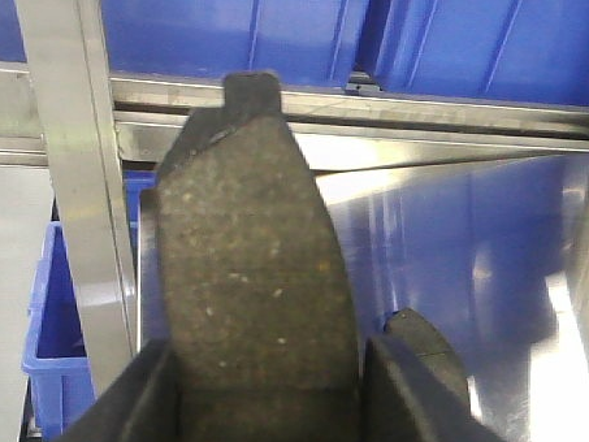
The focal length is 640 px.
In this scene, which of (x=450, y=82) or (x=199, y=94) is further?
(x=450, y=82)

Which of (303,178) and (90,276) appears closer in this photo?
(303,178)

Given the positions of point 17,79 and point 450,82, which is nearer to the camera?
point 17,79

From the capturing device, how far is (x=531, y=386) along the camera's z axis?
1.378ft

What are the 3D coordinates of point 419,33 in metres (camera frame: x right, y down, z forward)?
(0.138, -0.208, 0.718)

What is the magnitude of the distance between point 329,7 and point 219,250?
2.161 feet

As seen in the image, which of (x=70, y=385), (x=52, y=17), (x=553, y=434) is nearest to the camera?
(x=553, y=434)

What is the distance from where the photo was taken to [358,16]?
2.397 feet

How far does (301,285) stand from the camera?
107 mm

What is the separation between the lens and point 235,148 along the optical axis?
0.365ft

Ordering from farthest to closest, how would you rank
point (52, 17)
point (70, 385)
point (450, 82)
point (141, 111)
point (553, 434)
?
point (70, 385), point (450, 82), point (141, 111), point (52, 17), point (553, 434)

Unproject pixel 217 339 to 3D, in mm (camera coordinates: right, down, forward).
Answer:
(-13, 20, 107)

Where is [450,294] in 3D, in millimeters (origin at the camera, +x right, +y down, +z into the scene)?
(119, 56, 497)

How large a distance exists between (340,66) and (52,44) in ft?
1.129

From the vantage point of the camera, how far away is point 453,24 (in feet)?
2.360

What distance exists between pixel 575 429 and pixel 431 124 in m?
0.410

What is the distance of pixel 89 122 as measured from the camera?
1.880 ft

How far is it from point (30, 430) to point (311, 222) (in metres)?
0.953

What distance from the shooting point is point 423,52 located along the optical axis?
2.396ft

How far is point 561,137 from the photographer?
2.551 ft

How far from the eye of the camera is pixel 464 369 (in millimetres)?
429

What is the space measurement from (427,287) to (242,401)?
16.23 inches

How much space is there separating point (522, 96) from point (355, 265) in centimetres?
39.3
